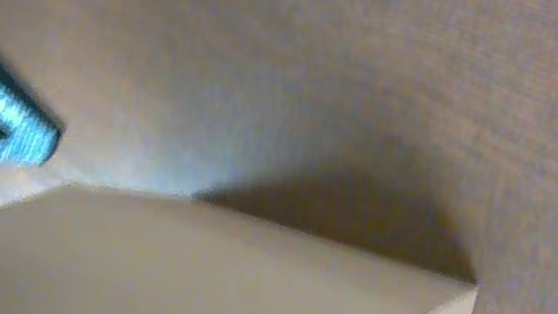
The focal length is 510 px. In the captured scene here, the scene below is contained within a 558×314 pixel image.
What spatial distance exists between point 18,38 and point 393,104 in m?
0.39

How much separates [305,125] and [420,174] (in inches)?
2.91

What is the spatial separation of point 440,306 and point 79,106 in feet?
1.10

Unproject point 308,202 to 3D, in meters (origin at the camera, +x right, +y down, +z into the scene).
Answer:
(0.016, 0.027, 0.311)

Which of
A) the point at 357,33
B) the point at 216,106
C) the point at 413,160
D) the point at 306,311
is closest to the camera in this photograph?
the point at 306,311

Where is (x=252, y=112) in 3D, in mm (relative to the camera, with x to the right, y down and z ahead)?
(-18, -29, 337)

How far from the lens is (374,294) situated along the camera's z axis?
0.21 m

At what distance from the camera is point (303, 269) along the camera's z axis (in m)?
0.23

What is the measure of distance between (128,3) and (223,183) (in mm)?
179

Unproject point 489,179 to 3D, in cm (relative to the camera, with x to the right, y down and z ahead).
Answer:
(10.2, 1.1, 26.5)

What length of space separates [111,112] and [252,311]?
274mm

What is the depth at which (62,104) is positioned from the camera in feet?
1.44

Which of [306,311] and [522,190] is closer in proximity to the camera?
[306,311]

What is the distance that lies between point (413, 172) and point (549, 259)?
73mm

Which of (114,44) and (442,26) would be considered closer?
(442,26)

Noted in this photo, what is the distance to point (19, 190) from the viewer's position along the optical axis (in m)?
0.46

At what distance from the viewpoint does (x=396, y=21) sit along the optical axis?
296 mm

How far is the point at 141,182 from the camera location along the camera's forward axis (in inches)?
15.00

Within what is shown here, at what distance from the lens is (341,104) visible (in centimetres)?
30.7

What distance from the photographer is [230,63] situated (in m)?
0.35

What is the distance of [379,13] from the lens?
11.87 inches

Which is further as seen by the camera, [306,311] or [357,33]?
[357,33]

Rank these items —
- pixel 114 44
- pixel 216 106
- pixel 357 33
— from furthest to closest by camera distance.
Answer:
pixel 114 44
pixel 216 106
pixel 357 33
